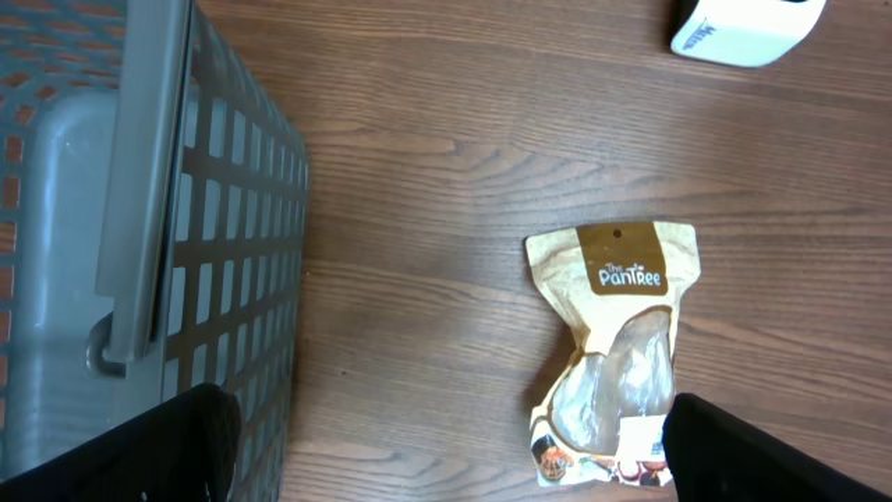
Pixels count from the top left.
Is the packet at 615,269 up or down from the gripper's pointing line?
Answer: down
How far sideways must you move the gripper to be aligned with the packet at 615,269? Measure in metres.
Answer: right by 0.139 metres
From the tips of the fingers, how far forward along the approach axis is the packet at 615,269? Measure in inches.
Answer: 10.3 inches
